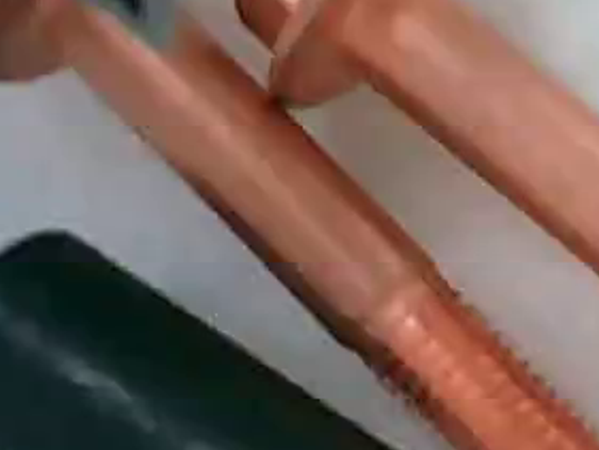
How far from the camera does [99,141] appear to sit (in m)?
0.162

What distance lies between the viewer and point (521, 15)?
158mm

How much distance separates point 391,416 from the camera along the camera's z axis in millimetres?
180

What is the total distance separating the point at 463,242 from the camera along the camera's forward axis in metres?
0.169

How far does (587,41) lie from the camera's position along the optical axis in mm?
159

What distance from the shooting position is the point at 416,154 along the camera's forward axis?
165 millimetres

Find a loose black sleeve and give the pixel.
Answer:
[158,440]

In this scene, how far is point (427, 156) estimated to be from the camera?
0.166 meters
